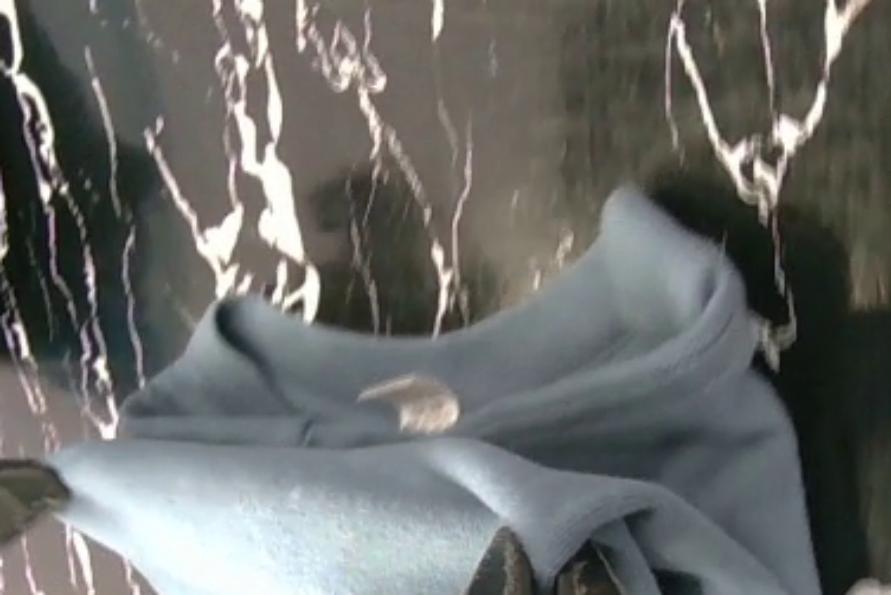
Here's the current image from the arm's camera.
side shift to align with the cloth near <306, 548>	left 57 mm
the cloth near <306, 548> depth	220 mm
